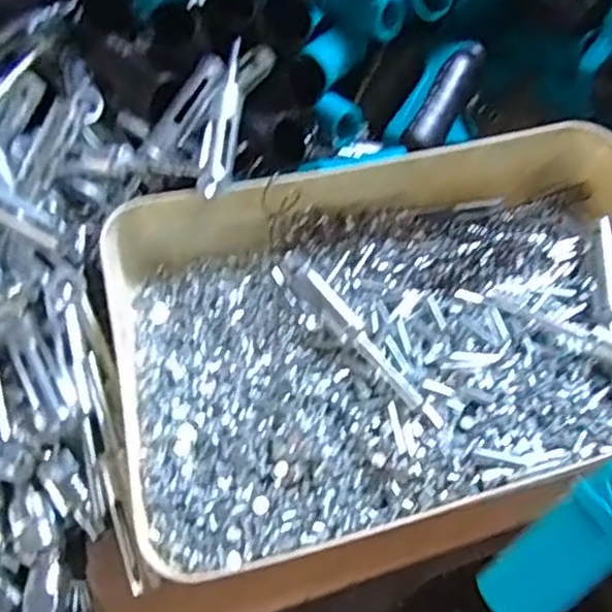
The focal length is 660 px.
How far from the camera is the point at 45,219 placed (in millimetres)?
405

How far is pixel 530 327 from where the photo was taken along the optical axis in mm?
377

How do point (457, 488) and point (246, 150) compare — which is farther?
point (246, 150)

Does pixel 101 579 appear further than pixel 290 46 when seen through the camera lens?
No

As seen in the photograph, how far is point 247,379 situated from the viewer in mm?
372

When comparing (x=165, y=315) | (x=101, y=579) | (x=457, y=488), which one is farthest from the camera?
(x=165, y=315)

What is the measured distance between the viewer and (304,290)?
40.9cm

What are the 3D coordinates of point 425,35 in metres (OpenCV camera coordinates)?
(0.091, -0.192, 0.517)

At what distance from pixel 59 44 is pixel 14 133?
75 millimetres

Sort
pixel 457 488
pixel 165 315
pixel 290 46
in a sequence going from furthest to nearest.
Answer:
pixel 290 46
pixel 165 315
pixel 457 488

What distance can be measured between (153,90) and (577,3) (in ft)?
0.986

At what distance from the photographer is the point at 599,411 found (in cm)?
33.8

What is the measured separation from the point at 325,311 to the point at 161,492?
136mm

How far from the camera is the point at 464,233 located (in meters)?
0.437

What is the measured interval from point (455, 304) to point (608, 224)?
118 millimetres

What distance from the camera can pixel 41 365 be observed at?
14.39 inches

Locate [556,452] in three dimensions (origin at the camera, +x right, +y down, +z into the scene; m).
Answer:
(0.131, 0.078, 0.323)

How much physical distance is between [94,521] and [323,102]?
315mm

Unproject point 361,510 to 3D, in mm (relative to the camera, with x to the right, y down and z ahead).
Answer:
(29, 104, 315)

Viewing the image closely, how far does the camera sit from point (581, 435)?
1.076ft

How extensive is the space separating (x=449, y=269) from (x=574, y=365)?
0.099 m

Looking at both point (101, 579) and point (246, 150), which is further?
point (246, 150)

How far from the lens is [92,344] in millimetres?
381
